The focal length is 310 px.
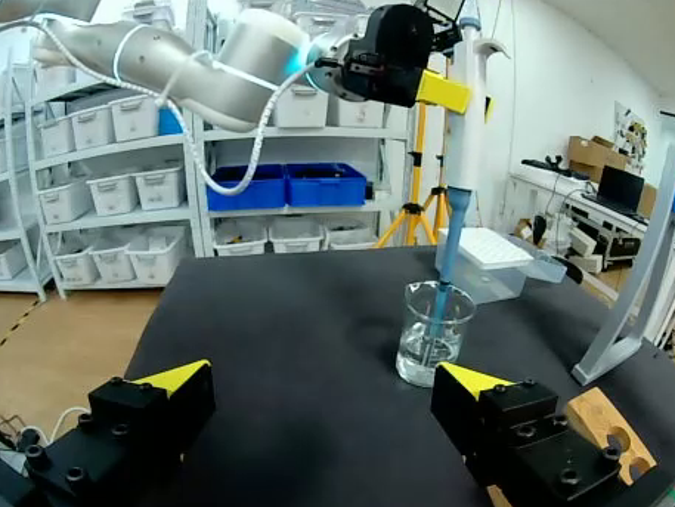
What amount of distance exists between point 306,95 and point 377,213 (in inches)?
42.86

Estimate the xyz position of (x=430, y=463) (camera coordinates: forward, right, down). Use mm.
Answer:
(191, 73, 159)

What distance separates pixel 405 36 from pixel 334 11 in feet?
6.725

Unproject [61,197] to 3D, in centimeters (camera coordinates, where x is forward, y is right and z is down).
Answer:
(129.5, -164.6, -34.7)

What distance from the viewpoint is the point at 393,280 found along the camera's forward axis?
0.459 metres

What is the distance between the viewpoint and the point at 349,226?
220.2 cm

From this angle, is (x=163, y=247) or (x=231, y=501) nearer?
(x=231, y=501)

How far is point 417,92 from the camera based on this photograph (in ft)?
0.713

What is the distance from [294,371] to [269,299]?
140 mm

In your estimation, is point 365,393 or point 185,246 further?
point 185,246

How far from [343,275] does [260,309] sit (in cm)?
14.4

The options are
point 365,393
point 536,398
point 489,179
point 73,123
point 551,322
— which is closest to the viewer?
point 536,398

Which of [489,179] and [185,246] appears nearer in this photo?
[185,246]

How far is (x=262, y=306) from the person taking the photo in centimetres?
38.6

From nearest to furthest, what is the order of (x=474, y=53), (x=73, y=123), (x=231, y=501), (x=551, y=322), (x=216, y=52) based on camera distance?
1. (x=231, y=501)
2. (x=474, y=53)
3. (x=551, y=322)
4. (x=73, y=123)
5. (x=216, y=52)

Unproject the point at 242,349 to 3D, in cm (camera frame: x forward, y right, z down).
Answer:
(30.7, -9.9, 10.1)

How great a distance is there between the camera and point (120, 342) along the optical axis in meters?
1.287

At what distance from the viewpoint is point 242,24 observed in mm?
303

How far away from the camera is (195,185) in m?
1.506

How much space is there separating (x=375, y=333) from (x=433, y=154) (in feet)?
7.078

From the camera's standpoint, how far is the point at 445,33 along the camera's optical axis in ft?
4.808

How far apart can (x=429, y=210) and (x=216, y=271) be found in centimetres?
213.0

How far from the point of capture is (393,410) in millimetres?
243
